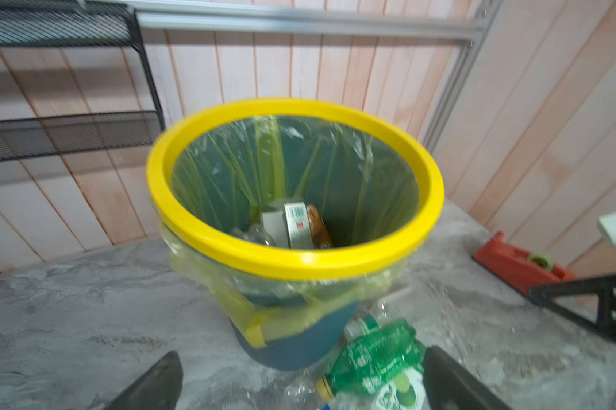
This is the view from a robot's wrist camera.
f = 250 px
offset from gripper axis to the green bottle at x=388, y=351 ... right 0.123 m, down 0.218 m
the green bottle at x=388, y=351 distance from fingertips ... 0.302 m
